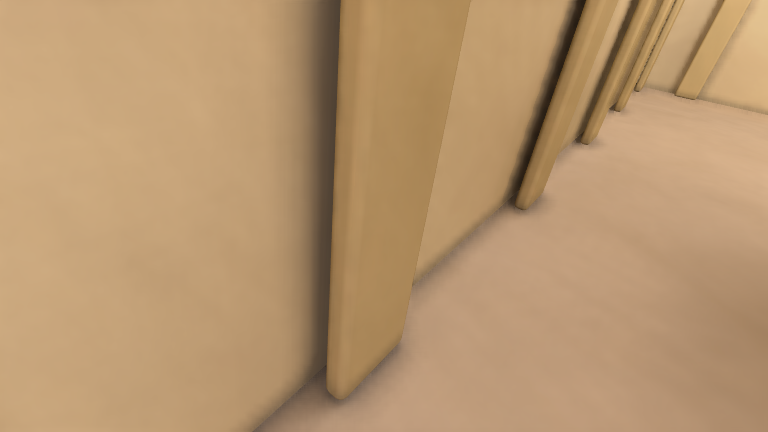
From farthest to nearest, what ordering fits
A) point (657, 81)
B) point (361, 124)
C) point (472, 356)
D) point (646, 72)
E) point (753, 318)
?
point (657, 81), point (646, 72), point (753, 318), point (472, 356), point (361, 124)

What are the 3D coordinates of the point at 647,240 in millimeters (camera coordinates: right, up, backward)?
(544, -51, -774)

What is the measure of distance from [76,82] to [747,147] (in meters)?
1.935

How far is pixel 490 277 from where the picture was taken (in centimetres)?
62.4

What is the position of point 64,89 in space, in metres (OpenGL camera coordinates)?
(-0.130, 0.052, -0.153)

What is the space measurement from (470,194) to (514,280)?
0.528ft

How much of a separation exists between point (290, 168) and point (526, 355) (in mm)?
409

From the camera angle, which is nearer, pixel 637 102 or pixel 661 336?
pixel 661 336

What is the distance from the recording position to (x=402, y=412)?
1.370ft

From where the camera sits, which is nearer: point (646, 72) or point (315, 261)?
point (315, 261)

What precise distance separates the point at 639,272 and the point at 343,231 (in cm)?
63.6

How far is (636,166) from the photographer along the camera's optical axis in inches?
43.76

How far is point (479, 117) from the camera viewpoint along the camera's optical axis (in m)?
0.514

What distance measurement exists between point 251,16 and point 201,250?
142mm

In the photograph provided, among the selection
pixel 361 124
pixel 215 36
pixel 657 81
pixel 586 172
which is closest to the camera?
pixel 215 36

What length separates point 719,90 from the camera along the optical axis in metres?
1.963

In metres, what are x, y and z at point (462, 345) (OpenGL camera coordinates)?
(0.105, -0.174, -0.503)

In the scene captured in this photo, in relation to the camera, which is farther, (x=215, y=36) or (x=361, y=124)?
(x=361, y=124)

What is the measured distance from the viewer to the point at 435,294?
577 millimetres

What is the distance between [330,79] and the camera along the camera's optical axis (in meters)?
0.266

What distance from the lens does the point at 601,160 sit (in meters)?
1.121

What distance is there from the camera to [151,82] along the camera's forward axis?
0.580 ft

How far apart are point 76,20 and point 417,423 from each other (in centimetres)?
43.1
